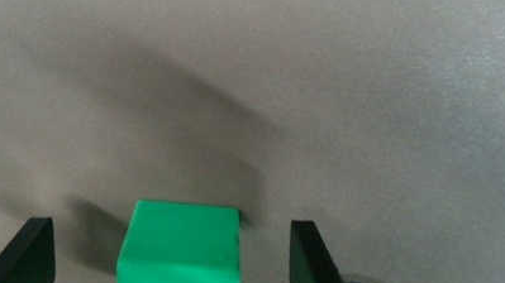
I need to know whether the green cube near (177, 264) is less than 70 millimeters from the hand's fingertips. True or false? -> True.
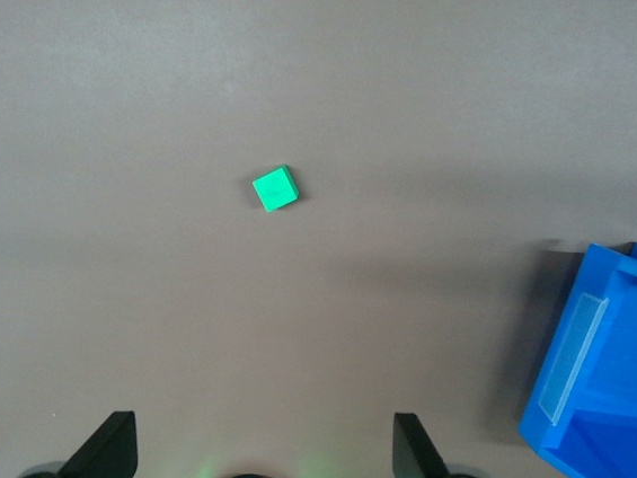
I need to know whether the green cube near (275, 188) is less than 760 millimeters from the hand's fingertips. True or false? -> True.
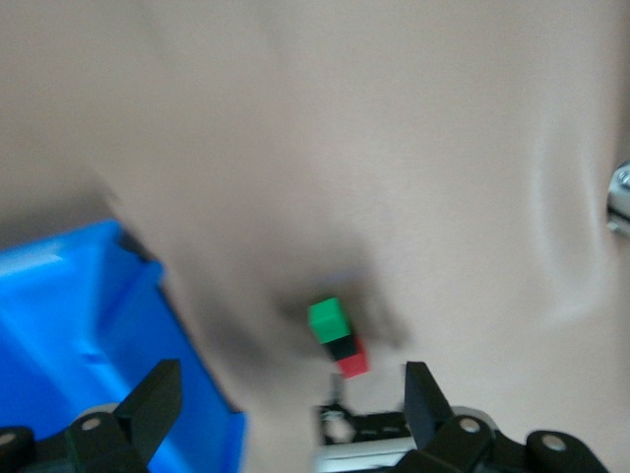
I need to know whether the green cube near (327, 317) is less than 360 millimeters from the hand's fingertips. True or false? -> True.
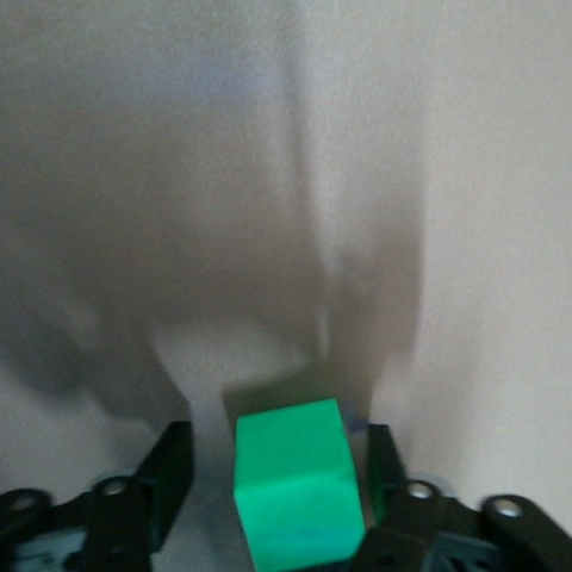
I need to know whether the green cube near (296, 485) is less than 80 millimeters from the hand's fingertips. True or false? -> True.
